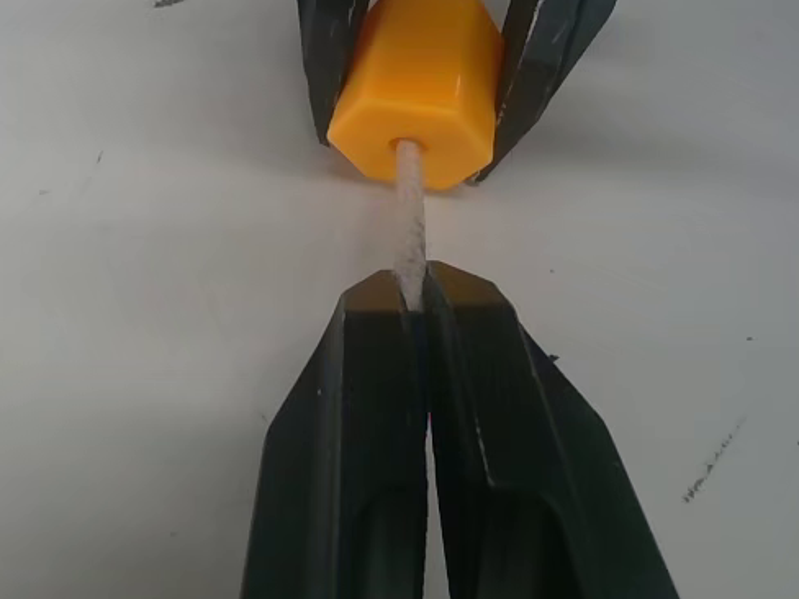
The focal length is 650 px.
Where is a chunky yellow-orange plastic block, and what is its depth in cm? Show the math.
Position in the image: (419, 85)
Opposite edges: (350, 72), (495, 98)
Span in the image = sqrt((495 - 350)^2 + (98 - 72)^2) = 147 px
Actual span: about 2.8 cm
Depth = focal length * actual span / span in the image = 650 * 2.8 / 147 = 12.4 cm
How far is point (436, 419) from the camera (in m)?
0.075
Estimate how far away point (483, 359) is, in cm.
7.0
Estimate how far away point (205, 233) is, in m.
0.130
